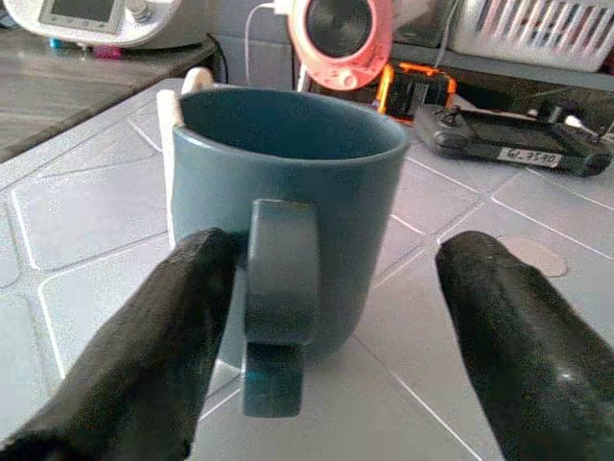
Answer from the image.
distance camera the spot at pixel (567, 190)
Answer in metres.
0.362m

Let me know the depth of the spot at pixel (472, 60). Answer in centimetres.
53.5cm

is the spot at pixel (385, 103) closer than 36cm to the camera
nope

